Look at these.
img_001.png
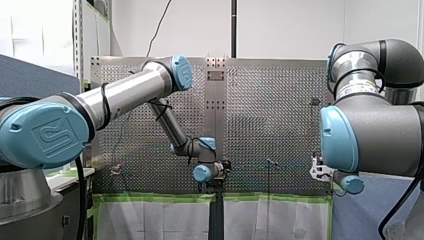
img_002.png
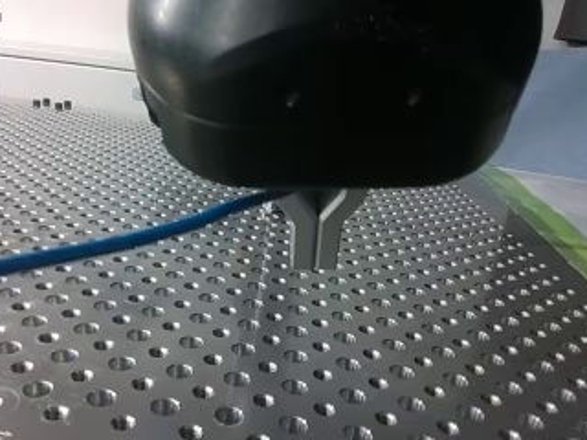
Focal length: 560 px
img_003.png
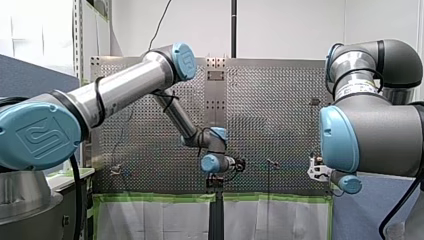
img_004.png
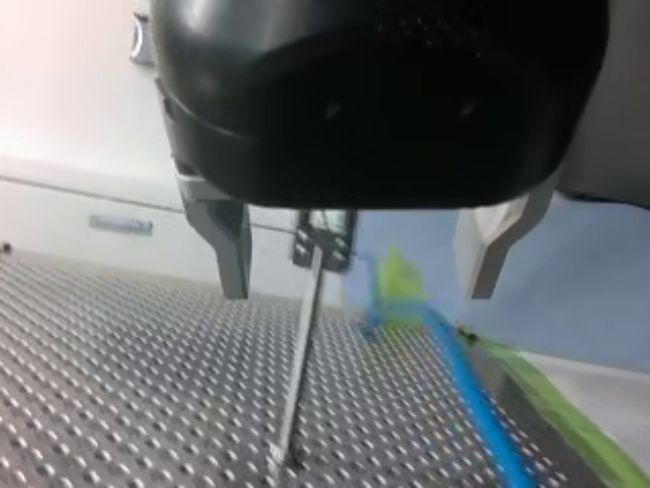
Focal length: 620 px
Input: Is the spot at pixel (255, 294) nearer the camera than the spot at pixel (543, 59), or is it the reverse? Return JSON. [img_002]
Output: {"answer": "spot at pixel (255, 294)"}
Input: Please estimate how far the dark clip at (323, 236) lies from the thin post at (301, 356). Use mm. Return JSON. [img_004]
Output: {"answer_mm": 65}
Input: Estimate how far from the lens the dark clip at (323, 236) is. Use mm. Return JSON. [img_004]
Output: {"answer_mm": 315}
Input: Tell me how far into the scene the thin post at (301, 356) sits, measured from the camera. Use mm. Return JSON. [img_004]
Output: {"answer_mm": 323}
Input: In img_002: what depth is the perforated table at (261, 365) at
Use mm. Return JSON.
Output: {"answer_mm": 201}
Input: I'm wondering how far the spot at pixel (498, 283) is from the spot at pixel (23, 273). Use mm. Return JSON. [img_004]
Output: {"answer_mm": 718}
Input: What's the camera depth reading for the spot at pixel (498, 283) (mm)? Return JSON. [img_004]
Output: {"answer_mm": 1019}
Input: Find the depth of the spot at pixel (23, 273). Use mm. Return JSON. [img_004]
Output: {"answer_mm": 597}
